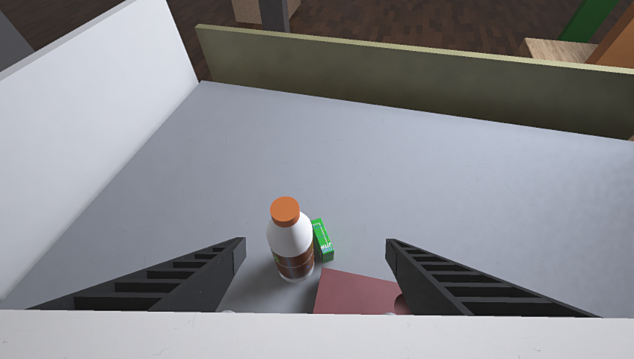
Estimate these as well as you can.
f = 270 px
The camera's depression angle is 52°.
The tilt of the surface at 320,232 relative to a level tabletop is 1°.
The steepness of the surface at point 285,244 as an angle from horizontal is 66°.
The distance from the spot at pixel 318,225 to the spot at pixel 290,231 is 116 mm.
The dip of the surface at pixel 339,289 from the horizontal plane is 0°.
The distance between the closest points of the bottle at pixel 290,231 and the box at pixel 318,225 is 10 mm.
